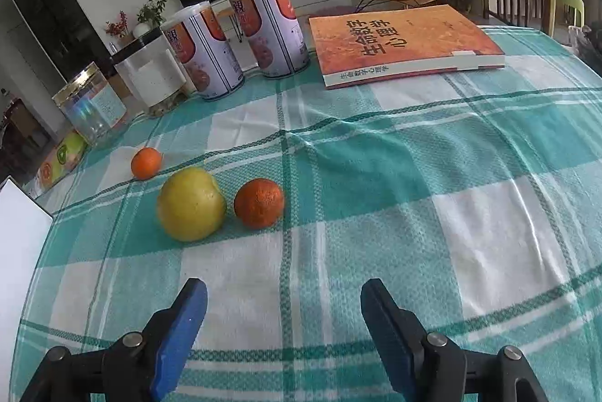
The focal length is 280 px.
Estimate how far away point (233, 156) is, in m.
0.24
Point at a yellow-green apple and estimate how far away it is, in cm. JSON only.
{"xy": [192, 203], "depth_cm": 17.0}
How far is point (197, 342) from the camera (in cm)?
14.9
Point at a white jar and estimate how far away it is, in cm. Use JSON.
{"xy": [152, 77], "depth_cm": 31.8}
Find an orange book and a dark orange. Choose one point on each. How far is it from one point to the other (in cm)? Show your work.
Orange book: at (400, 42), depth ≈ 23.5 cm
Dark orange: at (258, 202), depth ≈ 17.1 cm
Difference in the image plane ≈ 21.8 cm
Depth difference = 23.5 − 17.1 = 6.4 cm
Total distance = √(difference in the image plane² + depth difference²) = √(21.8² + 6.4²) = 22.7 cm
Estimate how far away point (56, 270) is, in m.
0.24
